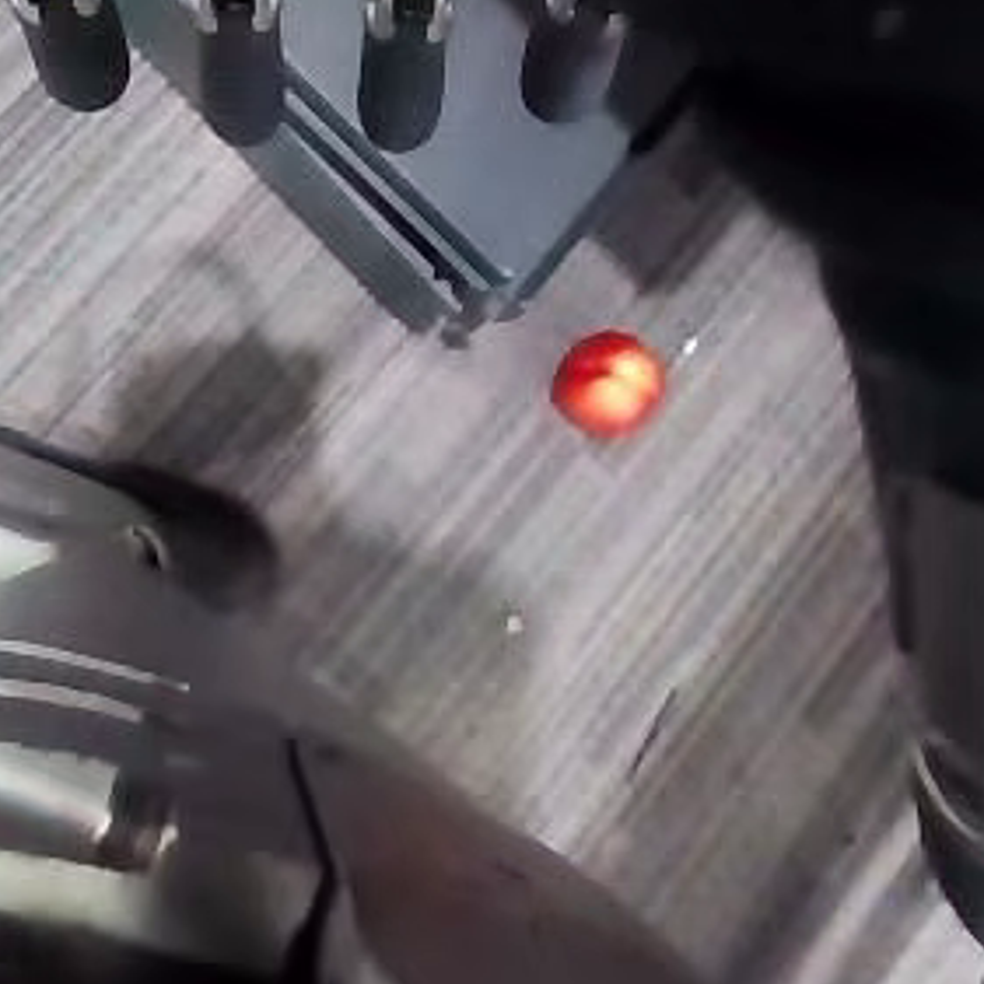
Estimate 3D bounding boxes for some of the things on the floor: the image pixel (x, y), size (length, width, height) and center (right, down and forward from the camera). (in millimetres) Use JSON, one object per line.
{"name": "red ball", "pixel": [607, 383], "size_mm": [55, 55, 44], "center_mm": [60, -64, 623]}

